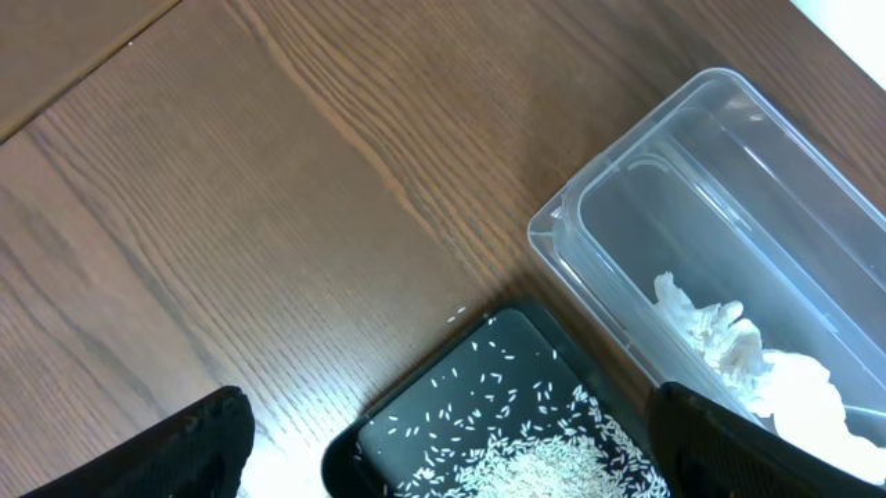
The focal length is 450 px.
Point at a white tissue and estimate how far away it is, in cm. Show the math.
Location: (777, 379)
Opposite edges: (746, 407), (793, 352)
Apparent size = sqrt((793 - 746)**2 + (407 - 352)**2) = 72 px
Physical size ~ 5.0 cm
Distance from the camera = focal length * physical size / apparent size = 450 * 5.0 / 72 = 31.2 cm
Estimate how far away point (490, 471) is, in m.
0.33
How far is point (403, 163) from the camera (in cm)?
36.2
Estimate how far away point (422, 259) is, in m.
0.35
